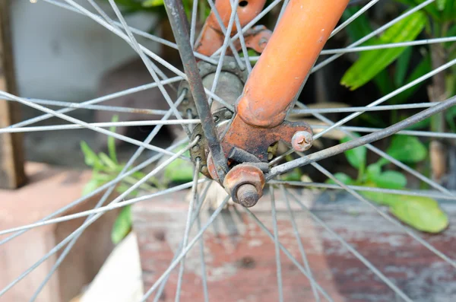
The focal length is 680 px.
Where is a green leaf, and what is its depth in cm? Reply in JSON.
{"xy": [384, 55], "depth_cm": 48.4}
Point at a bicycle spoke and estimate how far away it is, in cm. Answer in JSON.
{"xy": [105, 198], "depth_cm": 42.9}
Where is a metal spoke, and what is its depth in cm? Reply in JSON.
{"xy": [95, 101], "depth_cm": 39.1}
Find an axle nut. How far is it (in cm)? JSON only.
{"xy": [245, 184], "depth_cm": 33.0}
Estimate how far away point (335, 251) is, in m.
0.48
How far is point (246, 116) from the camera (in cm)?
33.4
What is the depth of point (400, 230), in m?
0.47
